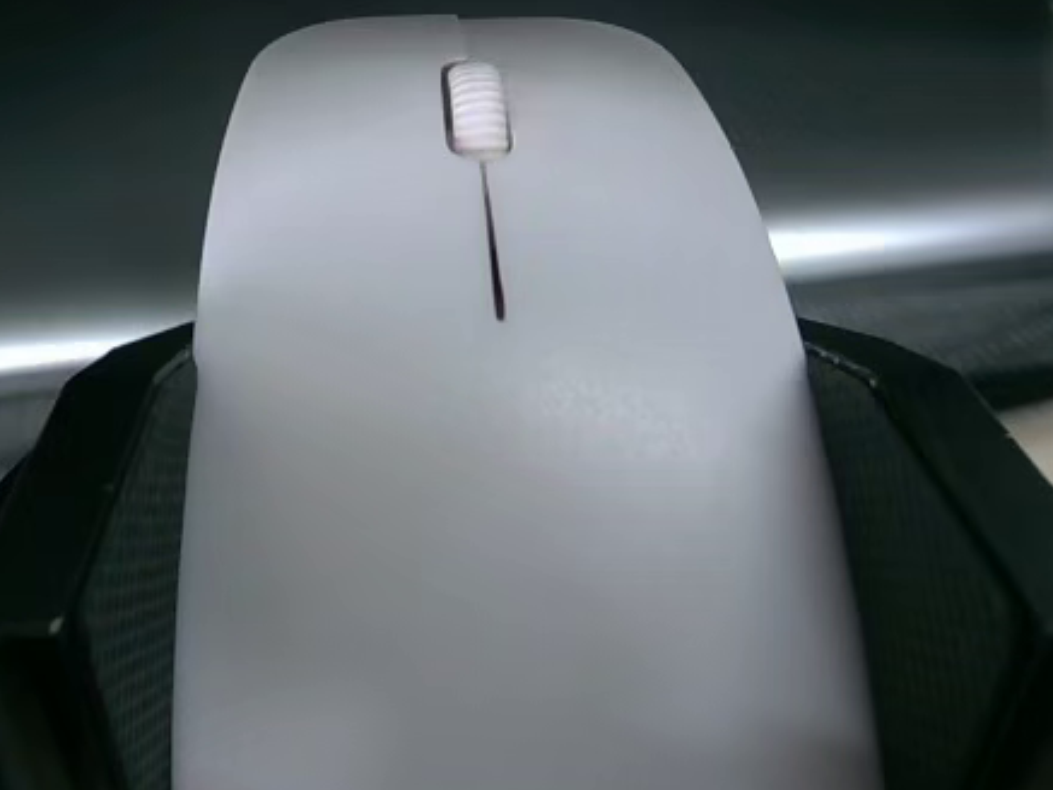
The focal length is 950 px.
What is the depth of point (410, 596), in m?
0.073
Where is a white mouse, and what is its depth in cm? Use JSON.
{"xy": [514, 588], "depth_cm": 7.3}
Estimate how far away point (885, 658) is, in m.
0.070
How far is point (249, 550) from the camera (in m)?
0.074
